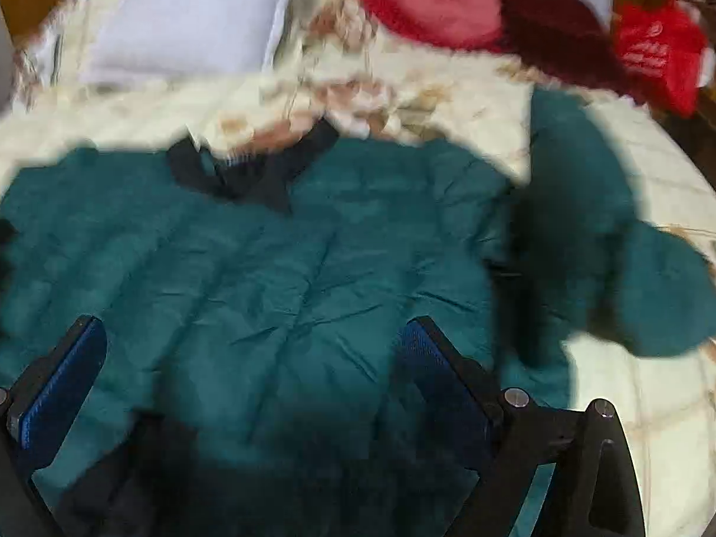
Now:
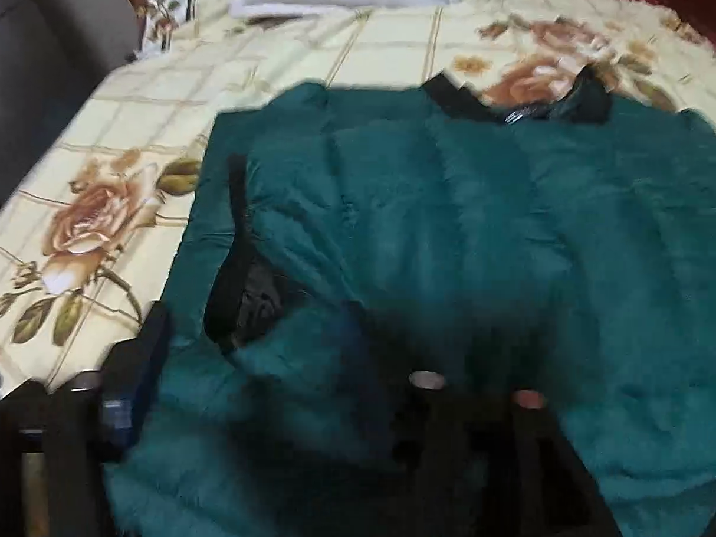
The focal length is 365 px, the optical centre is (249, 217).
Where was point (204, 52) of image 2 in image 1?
[50, 116]
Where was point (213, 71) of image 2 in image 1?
[50, 133]
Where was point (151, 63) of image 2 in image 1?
[9, 123]
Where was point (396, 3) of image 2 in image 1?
[212, 71]
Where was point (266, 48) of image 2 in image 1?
[90, 114]
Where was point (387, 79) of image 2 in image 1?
[161, 142]
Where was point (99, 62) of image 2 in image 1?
out of view
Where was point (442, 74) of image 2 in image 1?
[186, 135]
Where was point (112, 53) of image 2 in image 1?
out of view
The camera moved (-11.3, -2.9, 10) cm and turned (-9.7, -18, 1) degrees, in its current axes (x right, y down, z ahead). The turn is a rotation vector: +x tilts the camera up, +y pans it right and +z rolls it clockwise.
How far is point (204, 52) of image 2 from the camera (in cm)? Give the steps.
In image 1: (50, 116)
Lens distortion: too large to triangulate
Estimated depth: about 55.7 cm
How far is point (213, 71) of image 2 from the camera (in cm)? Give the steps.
In image 1: (50, 133)
Lens distortion: too large to triangulate
Estimated depth: about 48.5 cm
